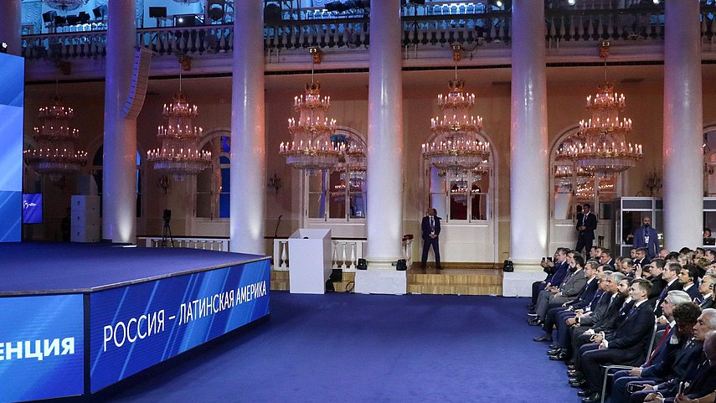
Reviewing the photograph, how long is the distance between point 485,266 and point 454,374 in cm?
1019

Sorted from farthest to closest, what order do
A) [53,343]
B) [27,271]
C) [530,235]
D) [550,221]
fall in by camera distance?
[550,221], [530,235], [27,271], [53,343]

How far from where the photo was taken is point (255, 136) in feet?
43.6

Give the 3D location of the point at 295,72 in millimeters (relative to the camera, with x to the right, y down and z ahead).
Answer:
(-1364, -2793, 14835)

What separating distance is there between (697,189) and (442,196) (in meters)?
6.25

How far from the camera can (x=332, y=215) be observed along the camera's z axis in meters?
17.5

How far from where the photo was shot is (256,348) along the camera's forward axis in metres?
7.46

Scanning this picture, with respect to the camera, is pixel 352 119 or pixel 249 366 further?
pixel 352 119

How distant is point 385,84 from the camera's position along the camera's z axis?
41.7 ft

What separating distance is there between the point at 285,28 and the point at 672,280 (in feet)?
33.6

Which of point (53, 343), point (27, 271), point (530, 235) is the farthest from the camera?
point (530, 235)

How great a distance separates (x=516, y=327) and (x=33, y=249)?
7.12 m

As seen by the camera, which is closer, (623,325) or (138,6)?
(623,325)

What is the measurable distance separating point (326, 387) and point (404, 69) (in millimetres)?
9947

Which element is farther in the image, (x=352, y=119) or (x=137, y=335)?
(x=352, y=119)

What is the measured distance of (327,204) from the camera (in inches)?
688

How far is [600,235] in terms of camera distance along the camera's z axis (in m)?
16.4

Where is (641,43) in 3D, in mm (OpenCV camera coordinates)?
(5560, -3113, 13674)

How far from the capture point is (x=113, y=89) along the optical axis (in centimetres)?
1343

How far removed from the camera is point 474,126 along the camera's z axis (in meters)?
12.6

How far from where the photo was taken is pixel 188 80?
1575 cm

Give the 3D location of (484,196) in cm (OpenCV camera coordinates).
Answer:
(310, -12, 1701)

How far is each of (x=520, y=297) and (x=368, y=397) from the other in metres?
7.39
